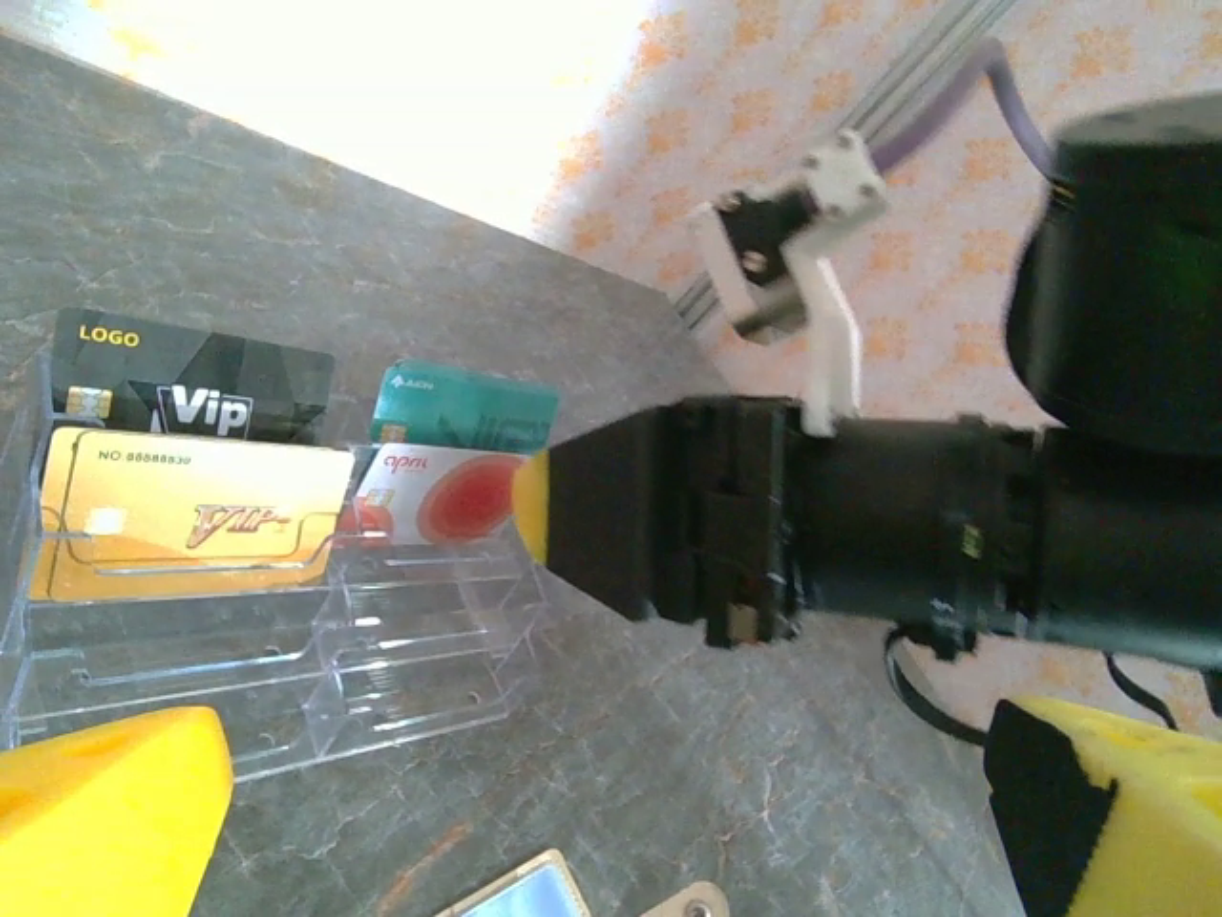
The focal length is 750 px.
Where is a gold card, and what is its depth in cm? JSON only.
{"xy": [149, 516], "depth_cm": 23.0}
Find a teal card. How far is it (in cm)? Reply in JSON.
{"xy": [430, 405], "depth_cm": 30.1}
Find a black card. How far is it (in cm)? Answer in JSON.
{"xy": [134, 373], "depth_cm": 22.7}
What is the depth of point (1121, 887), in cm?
6.9
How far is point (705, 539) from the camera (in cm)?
18.9
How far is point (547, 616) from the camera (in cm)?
42.2
